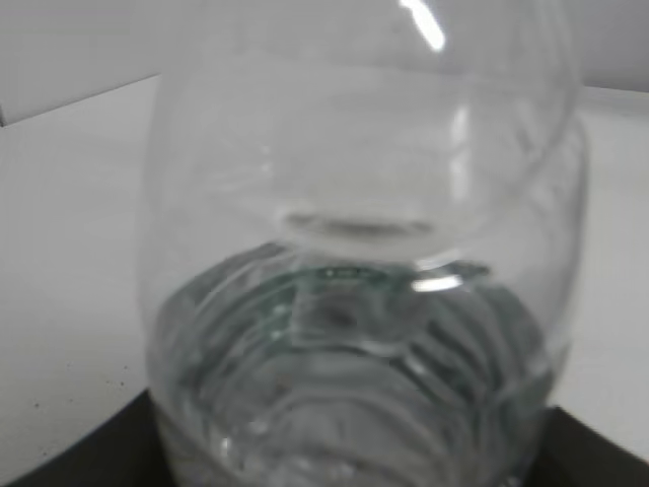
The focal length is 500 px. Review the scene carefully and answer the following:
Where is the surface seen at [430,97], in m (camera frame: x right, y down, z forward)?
(0.082, -0.104, 0.396)

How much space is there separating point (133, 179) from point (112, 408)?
17.2cm

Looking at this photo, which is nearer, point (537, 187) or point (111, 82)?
point (537, 187)

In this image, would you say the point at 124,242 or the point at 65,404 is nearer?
the point at 65,404

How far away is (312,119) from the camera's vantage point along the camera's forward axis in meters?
0.355

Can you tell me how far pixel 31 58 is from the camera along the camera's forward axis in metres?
0.381

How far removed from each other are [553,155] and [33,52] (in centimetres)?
39.0

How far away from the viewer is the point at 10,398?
16.5cm

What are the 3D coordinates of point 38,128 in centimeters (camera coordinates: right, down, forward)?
(-19.7, -6.9, 34.2)

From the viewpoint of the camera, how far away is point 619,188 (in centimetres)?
31.9

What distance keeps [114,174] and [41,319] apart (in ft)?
0.423

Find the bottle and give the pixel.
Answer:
[355,255]

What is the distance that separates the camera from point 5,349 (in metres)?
0.183

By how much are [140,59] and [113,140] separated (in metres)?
0.161

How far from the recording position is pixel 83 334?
0.632ft

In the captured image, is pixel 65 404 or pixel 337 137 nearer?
pixel 65 404

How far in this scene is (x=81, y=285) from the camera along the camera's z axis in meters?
0.216

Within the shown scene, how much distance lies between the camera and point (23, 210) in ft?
0.856
